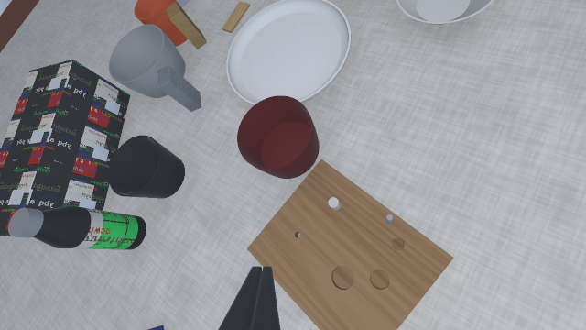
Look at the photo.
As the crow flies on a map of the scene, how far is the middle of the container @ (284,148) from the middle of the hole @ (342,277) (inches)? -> 7 in.
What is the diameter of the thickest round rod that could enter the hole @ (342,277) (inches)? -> 1 in.
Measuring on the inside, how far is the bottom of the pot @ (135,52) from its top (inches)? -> 2 in.
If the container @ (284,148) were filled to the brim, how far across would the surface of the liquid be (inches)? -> 4 in.
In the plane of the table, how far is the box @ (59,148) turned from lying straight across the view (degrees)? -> 88°.
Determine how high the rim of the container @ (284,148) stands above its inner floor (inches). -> 2 in.
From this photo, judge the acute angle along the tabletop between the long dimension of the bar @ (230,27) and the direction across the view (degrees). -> 57°.
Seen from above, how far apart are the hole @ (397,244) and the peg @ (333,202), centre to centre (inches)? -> 3 in.
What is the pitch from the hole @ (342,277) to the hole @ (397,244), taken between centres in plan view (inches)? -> 3 in.
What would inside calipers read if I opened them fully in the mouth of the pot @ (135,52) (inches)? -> 4 in.
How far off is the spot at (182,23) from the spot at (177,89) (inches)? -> 5 in.
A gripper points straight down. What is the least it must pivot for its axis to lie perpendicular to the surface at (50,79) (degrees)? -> 0°.
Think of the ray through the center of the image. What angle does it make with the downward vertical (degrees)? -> 25°.
